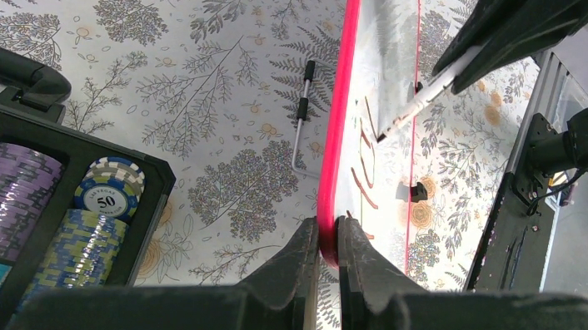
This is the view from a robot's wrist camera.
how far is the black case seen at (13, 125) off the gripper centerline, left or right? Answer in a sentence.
With respect to the gripper tips, the lateral displacement of the black case is 21.8cm to the left.
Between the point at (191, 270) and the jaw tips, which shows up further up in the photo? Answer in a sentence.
In the photo, the jaw tips appear further up.
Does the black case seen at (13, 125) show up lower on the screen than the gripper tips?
No.
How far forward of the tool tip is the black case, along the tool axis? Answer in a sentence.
The forward distance from the fingertips along the gripper's pointing direction to the black case is 10.2cm.
